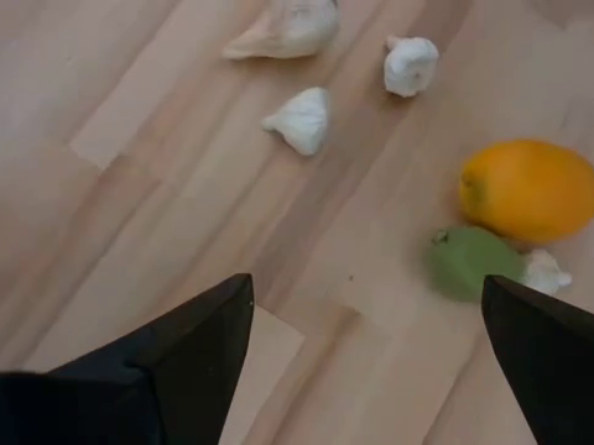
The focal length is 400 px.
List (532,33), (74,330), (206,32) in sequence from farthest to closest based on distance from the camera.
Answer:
(532,33) → (206,32) → (74,330)

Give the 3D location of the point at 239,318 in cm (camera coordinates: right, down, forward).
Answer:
(-1.3, 2.2, 9.4)

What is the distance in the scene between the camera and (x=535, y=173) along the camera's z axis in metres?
0.197

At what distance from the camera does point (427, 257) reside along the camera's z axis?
0.236m

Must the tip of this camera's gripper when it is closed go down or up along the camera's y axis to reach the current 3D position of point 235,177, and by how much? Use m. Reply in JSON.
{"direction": "up", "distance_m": 0.045}

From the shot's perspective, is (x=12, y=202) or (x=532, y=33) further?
(x=532, y=33)

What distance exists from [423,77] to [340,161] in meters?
0.071

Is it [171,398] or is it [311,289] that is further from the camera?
[311,289]

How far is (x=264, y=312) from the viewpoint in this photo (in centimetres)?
22.3

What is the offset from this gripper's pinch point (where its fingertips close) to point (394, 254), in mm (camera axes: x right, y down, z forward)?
(37, -1, 126)

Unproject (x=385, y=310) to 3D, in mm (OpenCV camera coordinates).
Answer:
(52, 52, 230)

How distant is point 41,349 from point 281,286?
121 millimetres

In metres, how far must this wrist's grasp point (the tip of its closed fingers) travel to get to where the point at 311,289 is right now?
0.121

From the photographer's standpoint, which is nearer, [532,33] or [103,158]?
[103,158]

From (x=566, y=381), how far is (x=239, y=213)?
180 mm

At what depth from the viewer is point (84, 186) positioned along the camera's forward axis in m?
0.220

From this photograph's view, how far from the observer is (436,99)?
24.7 cm

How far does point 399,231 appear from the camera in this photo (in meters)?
0.236

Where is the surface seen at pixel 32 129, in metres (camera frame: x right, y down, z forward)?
(-0.135, -0.048, 0.220)

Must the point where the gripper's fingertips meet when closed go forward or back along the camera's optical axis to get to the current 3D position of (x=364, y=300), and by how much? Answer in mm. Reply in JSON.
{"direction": "forward", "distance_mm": 122}

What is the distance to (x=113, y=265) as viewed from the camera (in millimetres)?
217

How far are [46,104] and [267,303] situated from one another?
156 millimetres

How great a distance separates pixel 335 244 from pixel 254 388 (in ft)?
0.297

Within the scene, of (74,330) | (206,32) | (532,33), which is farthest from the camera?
(532,33)

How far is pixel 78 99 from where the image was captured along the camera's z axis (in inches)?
8.81

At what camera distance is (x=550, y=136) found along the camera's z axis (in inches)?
9.99
